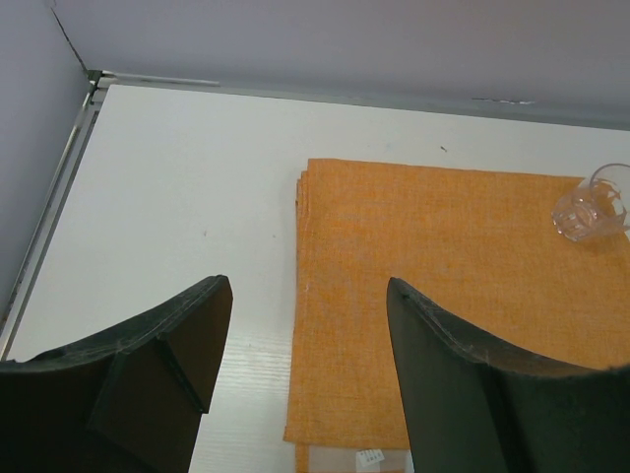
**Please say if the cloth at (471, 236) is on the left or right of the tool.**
right

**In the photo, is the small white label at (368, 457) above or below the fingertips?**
below

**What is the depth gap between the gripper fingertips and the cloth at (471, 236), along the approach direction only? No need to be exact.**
about 25 cm

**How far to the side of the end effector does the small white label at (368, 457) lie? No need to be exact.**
right 6 cm

